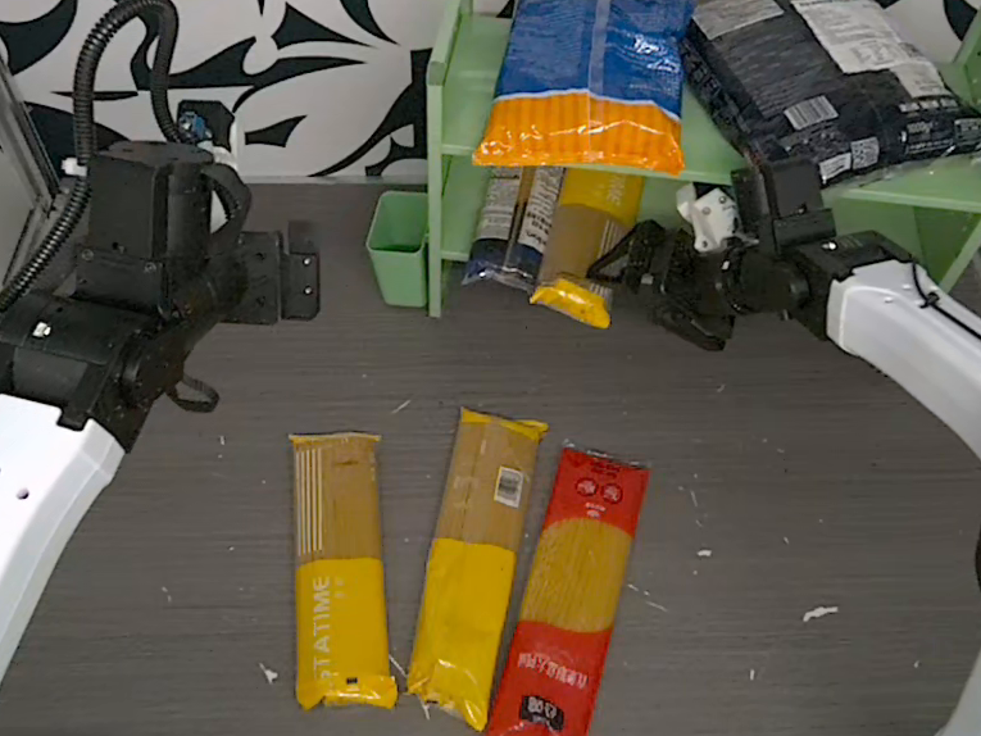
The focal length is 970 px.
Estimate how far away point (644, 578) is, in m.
0.905
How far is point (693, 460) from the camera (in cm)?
97.8
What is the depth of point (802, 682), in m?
0.847
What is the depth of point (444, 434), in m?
0.993
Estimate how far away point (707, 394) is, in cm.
103.9
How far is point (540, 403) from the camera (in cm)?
102.6
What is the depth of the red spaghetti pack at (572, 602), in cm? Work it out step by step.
Real span ≈ 8.8 cm
Edges: (524, 590), (620, 614)
Span in pixels = sqrt((620 - 524)^2 + (614 - 590)^2) = 99 px
Distance from the camera = focal length * real span / span in pixels = 970 * 8.8 / 99 = 86.2 cm
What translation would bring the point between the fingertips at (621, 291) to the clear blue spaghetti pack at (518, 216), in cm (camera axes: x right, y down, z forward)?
-9.4, -7.6, 6.0
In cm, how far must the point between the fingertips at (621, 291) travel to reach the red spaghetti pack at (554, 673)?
34.6
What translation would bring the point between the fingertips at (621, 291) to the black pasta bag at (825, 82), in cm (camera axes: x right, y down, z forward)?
16.6, -18.3, -7.7
